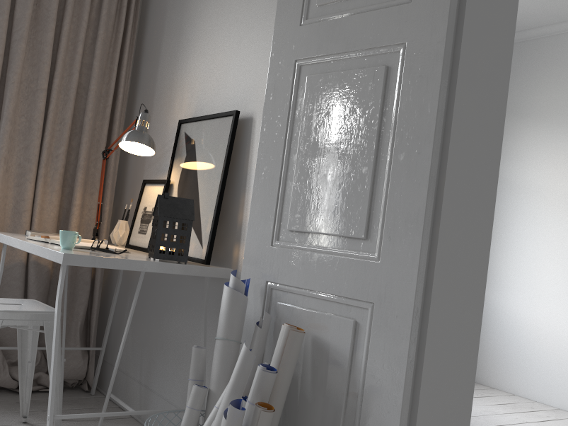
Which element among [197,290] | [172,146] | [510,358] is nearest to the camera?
[197,290]

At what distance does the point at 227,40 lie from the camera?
2688mm

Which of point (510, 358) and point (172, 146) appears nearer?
point (172, 146)

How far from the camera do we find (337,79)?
1.89 meters

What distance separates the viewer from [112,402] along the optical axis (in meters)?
3.10

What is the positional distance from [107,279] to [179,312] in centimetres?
87

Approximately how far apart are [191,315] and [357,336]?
1074 mm

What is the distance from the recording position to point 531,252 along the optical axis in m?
4.77

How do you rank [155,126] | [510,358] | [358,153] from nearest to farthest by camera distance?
1. [358,153]
2. [155,126]
3. [510,358]

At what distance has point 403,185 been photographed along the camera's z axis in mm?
1684

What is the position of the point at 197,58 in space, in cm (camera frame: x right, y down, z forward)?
(-40, -72, 289)

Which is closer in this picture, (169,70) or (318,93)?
(318,93)

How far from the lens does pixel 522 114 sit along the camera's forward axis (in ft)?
16.3

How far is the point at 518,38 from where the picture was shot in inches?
199

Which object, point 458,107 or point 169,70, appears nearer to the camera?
point 458,107

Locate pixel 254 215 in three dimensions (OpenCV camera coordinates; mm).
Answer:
(-96, 8, 2070)

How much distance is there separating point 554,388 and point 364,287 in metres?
3.39

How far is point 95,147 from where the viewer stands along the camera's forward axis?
3.29m

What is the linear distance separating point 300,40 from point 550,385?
3571 mm

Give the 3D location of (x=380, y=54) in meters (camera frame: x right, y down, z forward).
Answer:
(0.28, -0.45, 1.80)

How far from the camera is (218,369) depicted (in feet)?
6.19

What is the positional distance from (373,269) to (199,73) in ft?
5.02

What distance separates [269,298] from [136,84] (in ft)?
6.28
